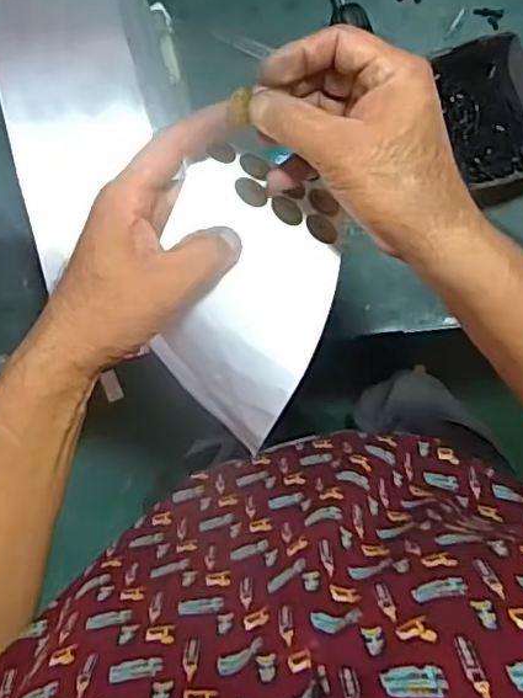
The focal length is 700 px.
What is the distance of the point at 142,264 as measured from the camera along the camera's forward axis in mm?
362

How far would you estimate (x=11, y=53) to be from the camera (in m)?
0.556

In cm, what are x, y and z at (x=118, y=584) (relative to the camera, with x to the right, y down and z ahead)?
(-7.3, 11.6, 37.5)

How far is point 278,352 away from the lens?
407 millimetres

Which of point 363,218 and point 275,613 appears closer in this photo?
point 275,613

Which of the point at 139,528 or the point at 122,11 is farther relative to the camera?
the point at 122,11

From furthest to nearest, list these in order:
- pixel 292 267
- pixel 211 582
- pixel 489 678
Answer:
pixel 292 267 → pixel 211 582 → pixel 489 678

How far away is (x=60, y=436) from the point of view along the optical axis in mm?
393

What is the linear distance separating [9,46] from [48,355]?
0.336m

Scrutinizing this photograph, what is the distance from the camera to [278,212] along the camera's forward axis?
41.3cm

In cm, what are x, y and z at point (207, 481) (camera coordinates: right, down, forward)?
(-3.6, 8.4, 47.5)

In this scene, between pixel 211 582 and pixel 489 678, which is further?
pixel 211 582

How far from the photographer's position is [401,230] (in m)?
0.352

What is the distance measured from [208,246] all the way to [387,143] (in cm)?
10.6

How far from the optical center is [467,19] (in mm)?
708

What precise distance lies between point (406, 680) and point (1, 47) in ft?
1.792

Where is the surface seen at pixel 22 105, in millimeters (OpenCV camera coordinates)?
(-205, -209, 567)

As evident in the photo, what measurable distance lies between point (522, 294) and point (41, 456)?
26.5cm

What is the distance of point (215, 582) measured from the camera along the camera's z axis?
35.5cm

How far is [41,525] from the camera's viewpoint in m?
0.404

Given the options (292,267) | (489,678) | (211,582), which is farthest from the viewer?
(292,267)

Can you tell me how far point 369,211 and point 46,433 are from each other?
0.210 m

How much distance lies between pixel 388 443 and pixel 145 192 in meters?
0.232
